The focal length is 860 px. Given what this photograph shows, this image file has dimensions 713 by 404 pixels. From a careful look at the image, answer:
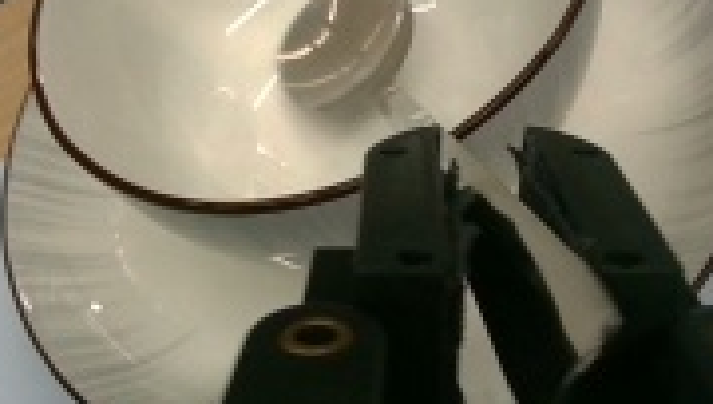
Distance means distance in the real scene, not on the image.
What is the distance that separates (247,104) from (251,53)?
0.013 meters

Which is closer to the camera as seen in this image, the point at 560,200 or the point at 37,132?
the point at 560,200

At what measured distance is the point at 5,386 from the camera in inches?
8.95

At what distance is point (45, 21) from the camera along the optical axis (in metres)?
0.177

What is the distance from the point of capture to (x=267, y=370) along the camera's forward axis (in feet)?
0.222

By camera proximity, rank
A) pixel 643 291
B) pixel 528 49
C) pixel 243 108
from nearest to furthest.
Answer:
pixel 643 291 → pixel 528 49 → pixel 243 108

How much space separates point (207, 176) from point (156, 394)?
0.049m

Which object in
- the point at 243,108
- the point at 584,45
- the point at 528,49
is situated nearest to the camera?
the point at 584,45

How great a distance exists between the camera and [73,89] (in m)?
0.173

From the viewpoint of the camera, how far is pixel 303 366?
0.068 meters

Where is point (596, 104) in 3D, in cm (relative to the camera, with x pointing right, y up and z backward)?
(5.7, 2.3, -20.1)

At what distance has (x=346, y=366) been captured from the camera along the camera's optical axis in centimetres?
6.8

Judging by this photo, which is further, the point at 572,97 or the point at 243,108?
the point at 243,108

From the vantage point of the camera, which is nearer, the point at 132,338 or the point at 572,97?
the point at 572,97

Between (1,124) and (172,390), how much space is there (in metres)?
0.158

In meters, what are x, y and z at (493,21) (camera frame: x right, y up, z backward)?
(0.032, 0.042, -0.196)

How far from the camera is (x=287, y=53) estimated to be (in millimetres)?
208

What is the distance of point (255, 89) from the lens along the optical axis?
211 millimetres

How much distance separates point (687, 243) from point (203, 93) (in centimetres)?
11.3

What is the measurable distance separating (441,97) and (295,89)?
35mm

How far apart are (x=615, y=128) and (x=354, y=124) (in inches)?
2.42

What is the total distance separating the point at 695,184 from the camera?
17.1 centimetres

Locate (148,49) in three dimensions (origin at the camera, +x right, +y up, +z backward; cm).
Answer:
(-4.6, 3.4, -19.5)
